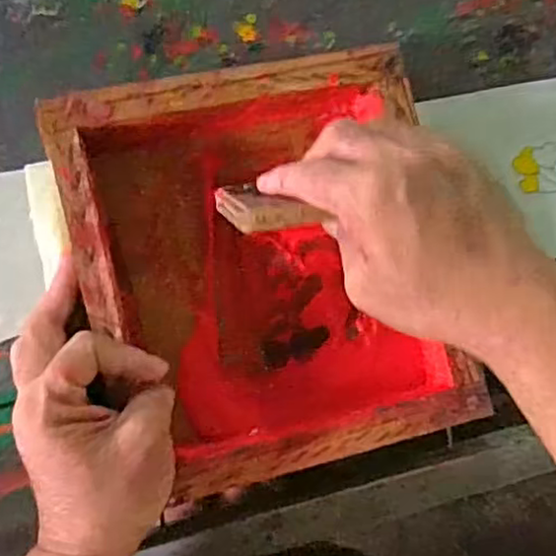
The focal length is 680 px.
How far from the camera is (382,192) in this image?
0.316 m

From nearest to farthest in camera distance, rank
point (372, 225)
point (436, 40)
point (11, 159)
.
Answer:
point (372, 225) → point (11, 159) → point (436, 40)

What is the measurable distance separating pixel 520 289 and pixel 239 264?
0.670ft

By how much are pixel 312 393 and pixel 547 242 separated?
0.204m

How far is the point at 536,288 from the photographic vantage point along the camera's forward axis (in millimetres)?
303

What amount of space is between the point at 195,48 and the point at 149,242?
14.0cm

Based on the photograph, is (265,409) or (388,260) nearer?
(388,260)

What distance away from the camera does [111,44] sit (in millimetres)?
455

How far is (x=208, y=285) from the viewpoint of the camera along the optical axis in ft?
1.479

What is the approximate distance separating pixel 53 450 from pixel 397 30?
0.368 meters

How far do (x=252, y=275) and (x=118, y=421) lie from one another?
0.471 ft

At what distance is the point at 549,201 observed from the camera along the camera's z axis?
1.626 feet

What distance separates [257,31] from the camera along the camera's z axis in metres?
0.475

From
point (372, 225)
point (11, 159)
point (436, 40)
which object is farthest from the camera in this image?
point (436, 40)

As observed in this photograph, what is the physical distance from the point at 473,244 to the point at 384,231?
0.041 meters

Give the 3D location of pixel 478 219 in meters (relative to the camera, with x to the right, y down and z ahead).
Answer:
(0.094, -0.027, 0.318)

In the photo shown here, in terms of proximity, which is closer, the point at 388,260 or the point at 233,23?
the point at 388,260

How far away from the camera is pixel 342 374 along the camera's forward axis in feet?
1.493

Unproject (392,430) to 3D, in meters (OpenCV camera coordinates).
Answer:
(0.071, 0.095, 0.420)

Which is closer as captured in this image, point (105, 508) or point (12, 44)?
point (105, 508)

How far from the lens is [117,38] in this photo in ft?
1.498

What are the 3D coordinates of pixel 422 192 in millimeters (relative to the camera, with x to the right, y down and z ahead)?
(67, -39, 316)

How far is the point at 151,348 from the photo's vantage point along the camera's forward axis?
44.1 cm
